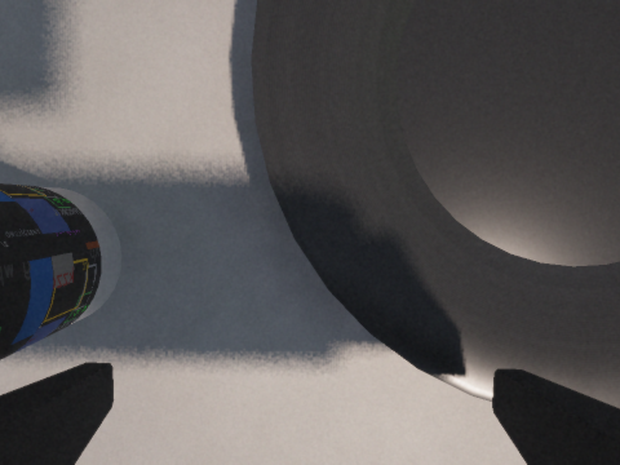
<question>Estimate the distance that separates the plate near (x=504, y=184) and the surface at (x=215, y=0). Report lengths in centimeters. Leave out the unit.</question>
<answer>11</answer>
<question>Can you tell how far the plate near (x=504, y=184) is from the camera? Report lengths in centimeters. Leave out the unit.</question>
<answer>15</answer>
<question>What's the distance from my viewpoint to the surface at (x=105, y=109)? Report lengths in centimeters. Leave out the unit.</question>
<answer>15</answer>
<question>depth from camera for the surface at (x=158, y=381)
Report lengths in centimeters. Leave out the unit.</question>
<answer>15</answer>
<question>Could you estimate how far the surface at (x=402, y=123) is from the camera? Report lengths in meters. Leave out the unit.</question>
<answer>0.15</answer>
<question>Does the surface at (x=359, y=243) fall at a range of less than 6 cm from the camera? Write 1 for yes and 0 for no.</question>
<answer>0</answer>
